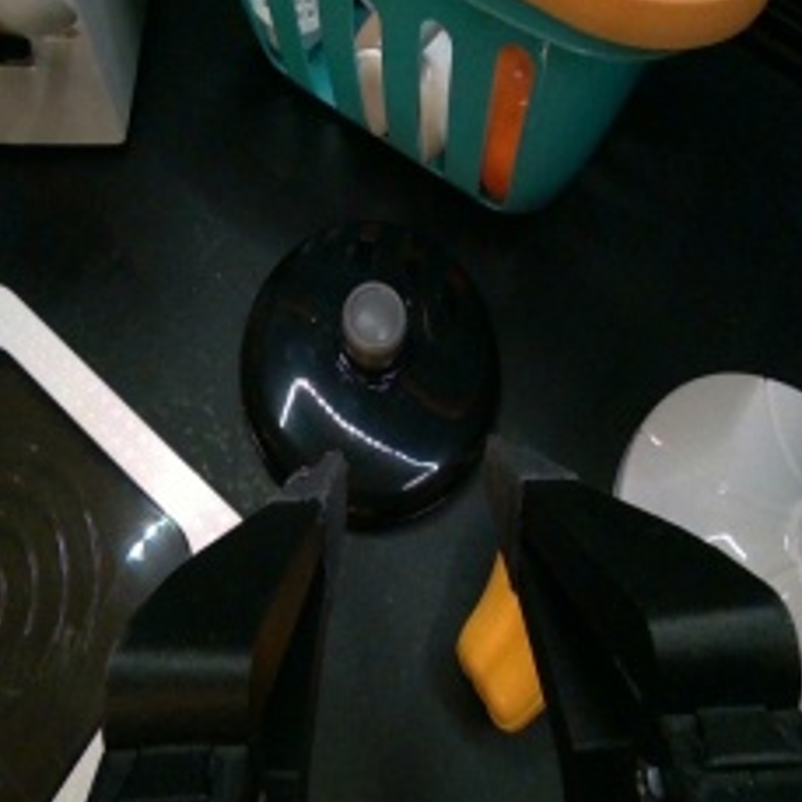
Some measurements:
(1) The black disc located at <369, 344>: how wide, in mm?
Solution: ~110 mm
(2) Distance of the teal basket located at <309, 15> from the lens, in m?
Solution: ~0.256 m
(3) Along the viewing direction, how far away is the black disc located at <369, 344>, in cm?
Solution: ~22.3 cm
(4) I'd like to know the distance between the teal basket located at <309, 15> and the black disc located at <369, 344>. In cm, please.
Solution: ~12.7 cm
